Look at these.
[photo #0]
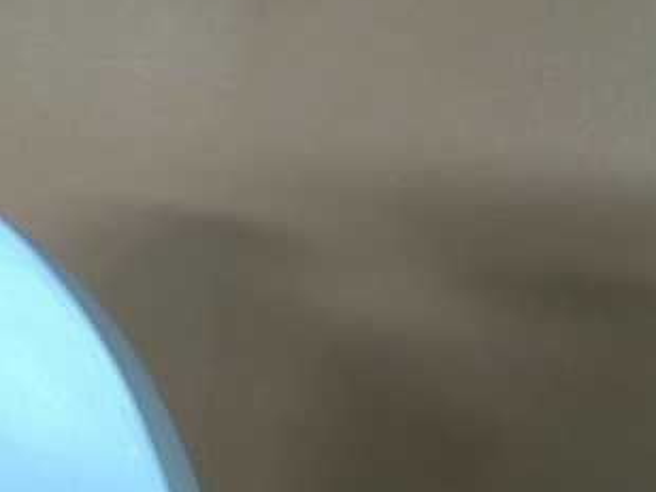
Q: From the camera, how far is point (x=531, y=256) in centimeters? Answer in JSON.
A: {"answer_cm": 27.4}
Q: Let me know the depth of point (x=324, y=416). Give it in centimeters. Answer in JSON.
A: {"answer_cm": 31.3}
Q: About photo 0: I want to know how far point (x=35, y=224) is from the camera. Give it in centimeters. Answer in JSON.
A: {"answer_cm": 37.6}
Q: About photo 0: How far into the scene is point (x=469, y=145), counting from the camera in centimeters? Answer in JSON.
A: {"answer_cm": 28.0}
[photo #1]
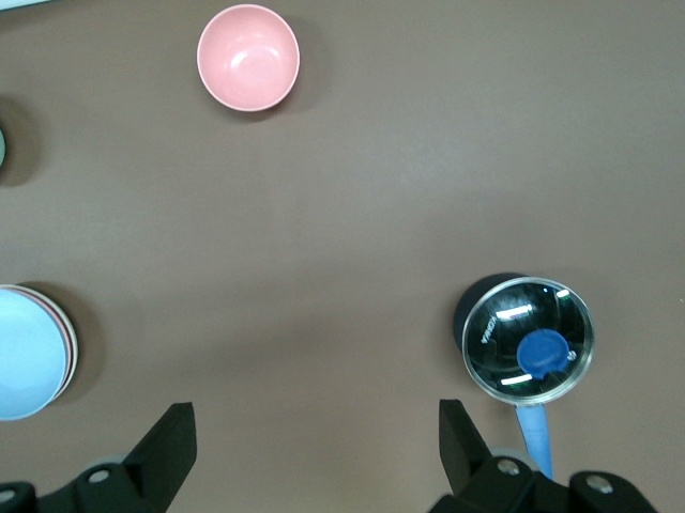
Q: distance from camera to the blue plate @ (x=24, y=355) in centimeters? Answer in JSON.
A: {"answer_cm": 63.8}
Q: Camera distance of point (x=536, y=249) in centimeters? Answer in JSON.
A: {"answer_cm": 60.7}
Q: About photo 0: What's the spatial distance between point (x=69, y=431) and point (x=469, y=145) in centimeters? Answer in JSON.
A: {"answer_cm": 15.9}
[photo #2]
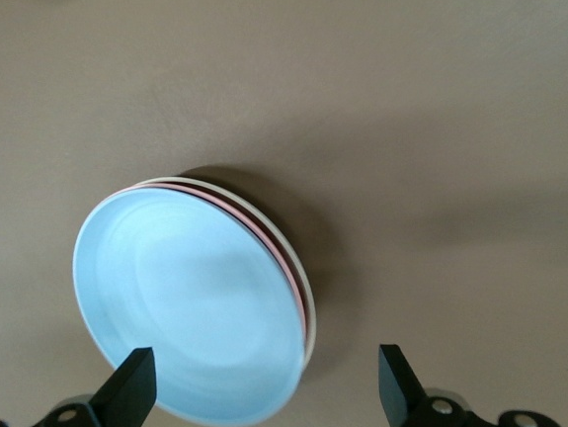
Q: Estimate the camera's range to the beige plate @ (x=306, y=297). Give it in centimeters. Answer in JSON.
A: {"answer_cm": 26.4}
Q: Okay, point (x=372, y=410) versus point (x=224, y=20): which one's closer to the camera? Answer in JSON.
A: {"answer": "point (x=224, y=20)"}
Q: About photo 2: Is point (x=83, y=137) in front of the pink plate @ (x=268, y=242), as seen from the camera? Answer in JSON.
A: {"answer": false}
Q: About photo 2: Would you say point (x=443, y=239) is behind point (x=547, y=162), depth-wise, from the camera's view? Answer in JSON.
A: {"answer": true}
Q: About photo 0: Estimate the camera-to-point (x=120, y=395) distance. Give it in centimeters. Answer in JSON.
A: {"answer_cm": 14.9}
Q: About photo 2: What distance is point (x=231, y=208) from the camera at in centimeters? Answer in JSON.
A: {"answer_cm": 25.1}
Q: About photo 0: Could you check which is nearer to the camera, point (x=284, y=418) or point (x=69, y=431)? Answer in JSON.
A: {"answer": "point (x=69, y=431)"}
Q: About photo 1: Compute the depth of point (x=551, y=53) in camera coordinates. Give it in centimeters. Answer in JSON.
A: {"answer_cm": 57.3}
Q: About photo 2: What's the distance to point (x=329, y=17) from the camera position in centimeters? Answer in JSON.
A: {"answer_cm": 23.0}
